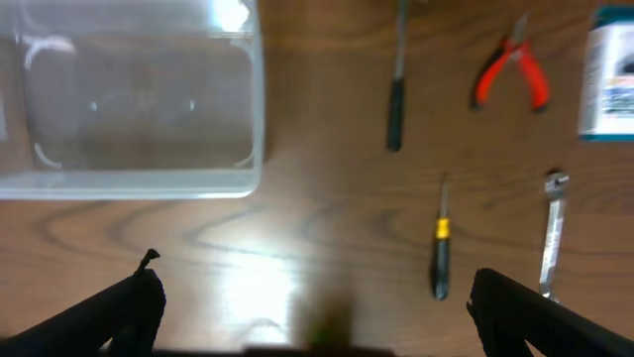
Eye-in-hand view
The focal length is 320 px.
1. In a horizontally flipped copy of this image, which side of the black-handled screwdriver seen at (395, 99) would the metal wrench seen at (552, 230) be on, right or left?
left
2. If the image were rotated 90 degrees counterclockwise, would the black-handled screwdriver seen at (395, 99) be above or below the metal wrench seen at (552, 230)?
below
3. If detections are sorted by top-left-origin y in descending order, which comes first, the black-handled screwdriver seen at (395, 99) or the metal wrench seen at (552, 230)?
the metal wrench
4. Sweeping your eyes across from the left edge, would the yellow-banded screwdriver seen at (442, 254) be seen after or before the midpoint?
after
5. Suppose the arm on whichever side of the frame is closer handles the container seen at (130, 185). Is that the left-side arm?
yes
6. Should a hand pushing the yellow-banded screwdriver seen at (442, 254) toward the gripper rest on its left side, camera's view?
no
